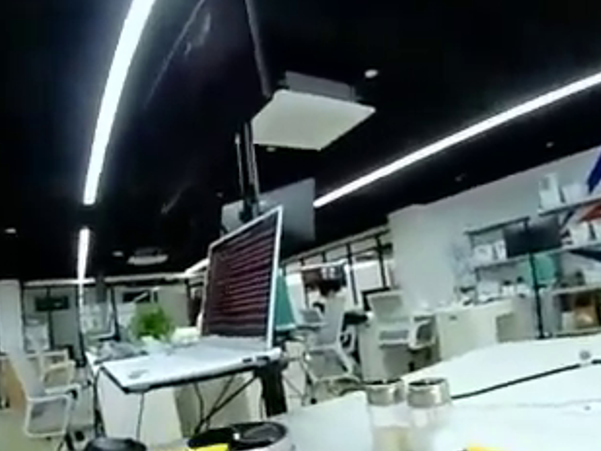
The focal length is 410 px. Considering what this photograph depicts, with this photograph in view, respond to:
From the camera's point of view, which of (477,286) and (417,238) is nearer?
(477,286)

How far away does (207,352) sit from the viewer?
751 mm

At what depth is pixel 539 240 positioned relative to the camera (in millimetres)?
3430

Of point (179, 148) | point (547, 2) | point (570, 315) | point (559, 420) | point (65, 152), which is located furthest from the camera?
point (570, 315)

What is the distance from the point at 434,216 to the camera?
221.64 inches

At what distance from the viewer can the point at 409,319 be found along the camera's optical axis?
3707 millimetres

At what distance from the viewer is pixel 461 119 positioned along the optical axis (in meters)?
4.14

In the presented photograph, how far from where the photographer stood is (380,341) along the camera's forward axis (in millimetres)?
3900

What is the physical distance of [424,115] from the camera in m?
4.07

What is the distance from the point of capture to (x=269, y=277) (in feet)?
2.21

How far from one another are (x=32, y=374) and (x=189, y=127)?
2368mm

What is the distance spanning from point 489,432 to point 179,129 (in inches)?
32.70

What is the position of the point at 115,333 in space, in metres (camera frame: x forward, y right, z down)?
(3.897, -1.969, 1.077)

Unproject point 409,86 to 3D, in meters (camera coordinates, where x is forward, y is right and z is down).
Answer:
(3.544, 0.970, -1.304)

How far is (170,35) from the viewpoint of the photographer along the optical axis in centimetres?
259.1

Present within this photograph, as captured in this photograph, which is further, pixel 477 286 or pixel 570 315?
pixel 477 286

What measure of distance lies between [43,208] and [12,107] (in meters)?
2.25

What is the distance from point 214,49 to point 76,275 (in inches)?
211.98

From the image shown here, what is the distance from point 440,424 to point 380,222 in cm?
592.8

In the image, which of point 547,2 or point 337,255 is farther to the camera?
point 337,255

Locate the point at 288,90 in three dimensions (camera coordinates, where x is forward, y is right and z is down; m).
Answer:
(3.024, -0.105, -1.036)

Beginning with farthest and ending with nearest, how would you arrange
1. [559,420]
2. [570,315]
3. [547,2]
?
[570,315], [547,2], [559,420]

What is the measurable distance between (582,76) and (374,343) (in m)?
3.30
